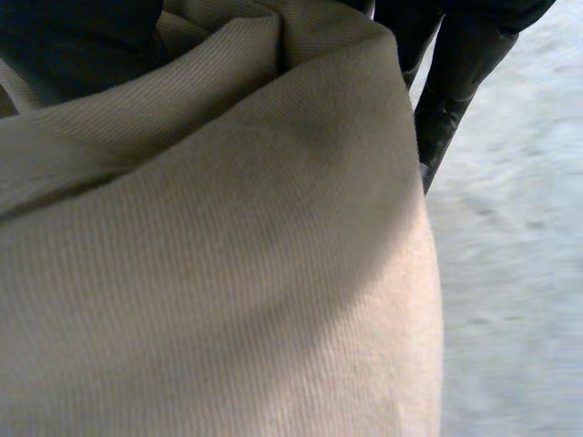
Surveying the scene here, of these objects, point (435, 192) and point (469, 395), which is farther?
point (435, 192)

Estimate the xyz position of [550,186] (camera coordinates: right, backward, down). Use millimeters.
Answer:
(358, -485, -40)

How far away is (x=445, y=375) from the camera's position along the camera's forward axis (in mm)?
417

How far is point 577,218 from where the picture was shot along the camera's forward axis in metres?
0.466

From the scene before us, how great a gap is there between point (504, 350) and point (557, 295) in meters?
0.098

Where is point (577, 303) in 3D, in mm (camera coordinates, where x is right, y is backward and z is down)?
(350, -430, 107)

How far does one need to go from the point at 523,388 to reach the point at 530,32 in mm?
540

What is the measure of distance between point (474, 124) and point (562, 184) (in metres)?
0.142

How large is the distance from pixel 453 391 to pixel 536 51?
20.85 inches

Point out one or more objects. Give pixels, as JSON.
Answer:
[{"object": "beige cloth", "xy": [209, 254]}]

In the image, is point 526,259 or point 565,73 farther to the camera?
point 565,73

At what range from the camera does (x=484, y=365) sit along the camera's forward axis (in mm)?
416

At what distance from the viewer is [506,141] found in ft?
1.688

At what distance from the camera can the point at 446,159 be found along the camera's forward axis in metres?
0.512

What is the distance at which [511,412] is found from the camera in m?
0.397

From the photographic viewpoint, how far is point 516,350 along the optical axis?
0.418 metres

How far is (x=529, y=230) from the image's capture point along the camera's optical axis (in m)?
0.466
